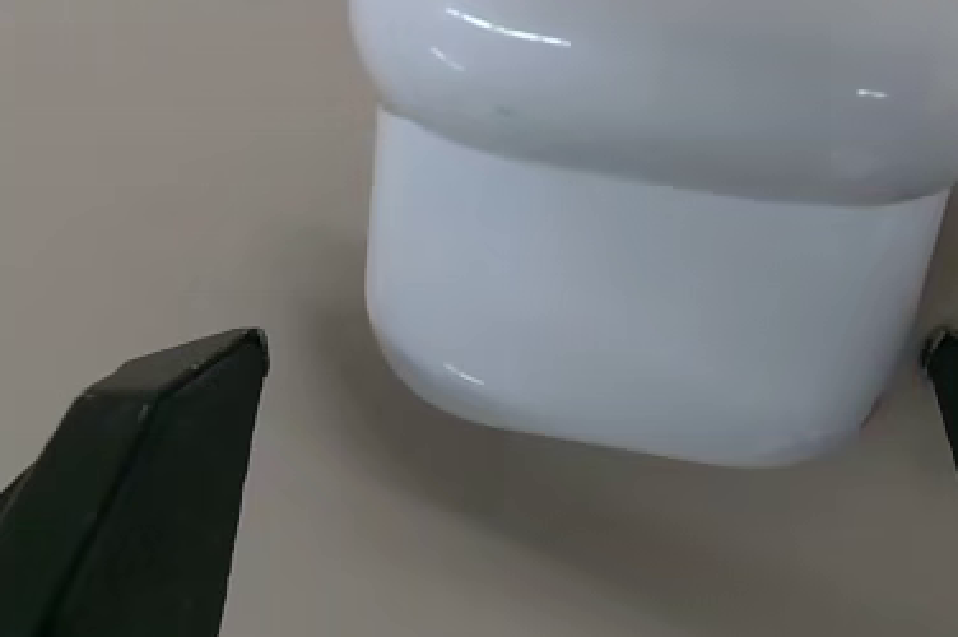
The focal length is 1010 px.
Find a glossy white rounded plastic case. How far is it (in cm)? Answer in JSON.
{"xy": [684, 118], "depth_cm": 6.8}
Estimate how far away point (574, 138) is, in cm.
7.2
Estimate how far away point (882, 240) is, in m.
0.081
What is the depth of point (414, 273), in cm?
8.9
